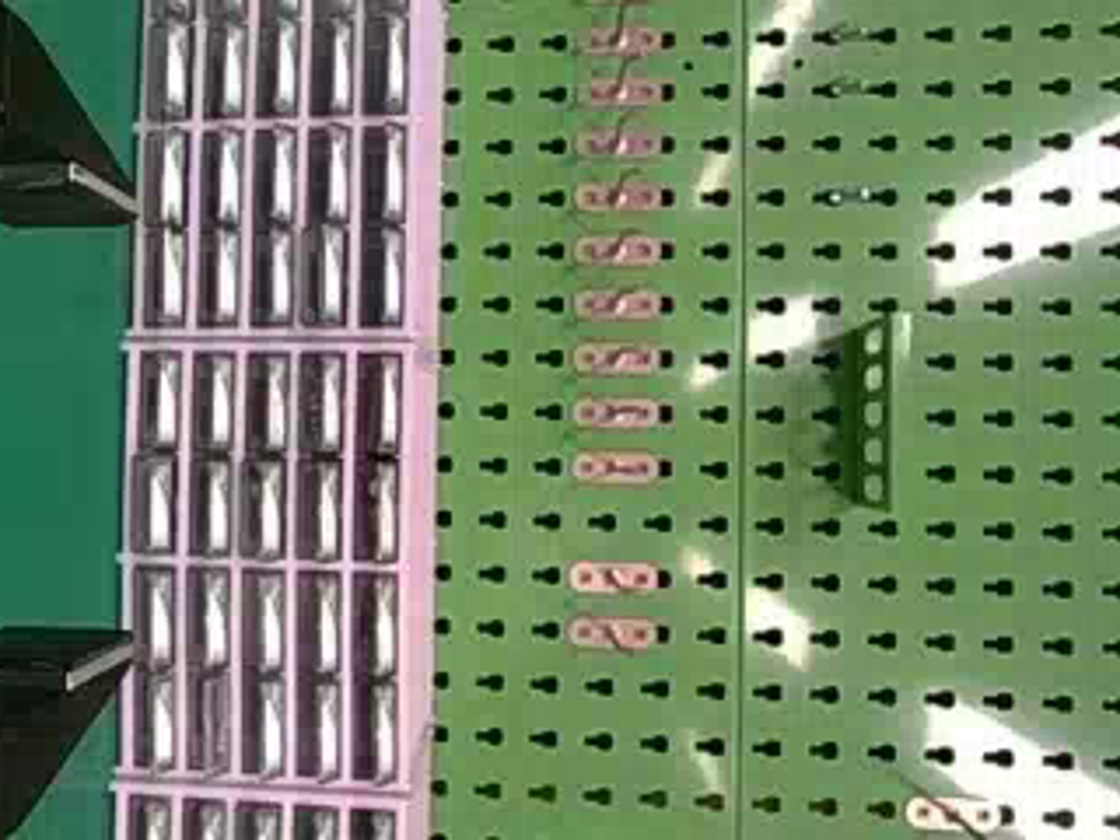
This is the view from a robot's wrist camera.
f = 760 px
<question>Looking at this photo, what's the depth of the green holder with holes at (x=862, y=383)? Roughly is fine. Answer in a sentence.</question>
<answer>In this image, the depth of the green holder with holes at (x=862, y=383) is roughly 0.64 m.</answer>
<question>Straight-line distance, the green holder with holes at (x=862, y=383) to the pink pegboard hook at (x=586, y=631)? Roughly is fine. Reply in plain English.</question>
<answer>Straight-line distance, the green holder with holes at (x=862, y=383) to the pink pegboard hook at (x=586, y=631): 0.32 m.</answer>
